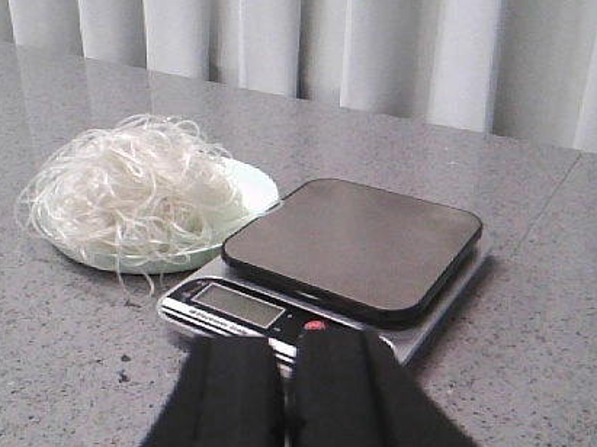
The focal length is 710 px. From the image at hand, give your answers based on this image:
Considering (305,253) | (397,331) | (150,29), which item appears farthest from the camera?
(150,29)

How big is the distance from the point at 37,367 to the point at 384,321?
20.0 centimetres

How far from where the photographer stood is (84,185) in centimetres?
49.0

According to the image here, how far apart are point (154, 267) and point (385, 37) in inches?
17.98

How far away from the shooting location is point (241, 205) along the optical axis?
53.6 centimetres

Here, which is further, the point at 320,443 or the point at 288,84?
the point at 288,84

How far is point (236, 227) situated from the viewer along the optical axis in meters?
0.519

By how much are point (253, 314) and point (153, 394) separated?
72 millimetres

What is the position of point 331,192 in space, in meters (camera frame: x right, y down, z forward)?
(0.025, -0.024, 0.540)

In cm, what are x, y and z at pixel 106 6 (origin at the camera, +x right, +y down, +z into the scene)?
(-27.3, -31.0, 100.0)

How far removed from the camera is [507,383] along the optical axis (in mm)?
410

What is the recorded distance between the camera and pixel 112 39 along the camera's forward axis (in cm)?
102.2

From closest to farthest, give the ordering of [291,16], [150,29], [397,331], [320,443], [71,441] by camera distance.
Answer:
[320,443]
[71,441]
[397,331]
[291,16]
[150,29]

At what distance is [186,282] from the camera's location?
0.448 meters

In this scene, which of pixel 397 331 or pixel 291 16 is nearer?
pixel 397 331

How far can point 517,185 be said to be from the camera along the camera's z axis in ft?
2.123

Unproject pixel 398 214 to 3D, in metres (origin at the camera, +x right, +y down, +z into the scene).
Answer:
(0.071, -0.007, 0.510)

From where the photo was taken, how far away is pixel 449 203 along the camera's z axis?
610mm

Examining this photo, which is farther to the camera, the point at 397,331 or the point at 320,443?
the point at 397,331

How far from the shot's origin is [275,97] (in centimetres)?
85.4

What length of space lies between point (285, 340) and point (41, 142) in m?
0.425

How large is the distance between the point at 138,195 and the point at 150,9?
54.0 centimetres

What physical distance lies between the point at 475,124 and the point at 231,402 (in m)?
0.739
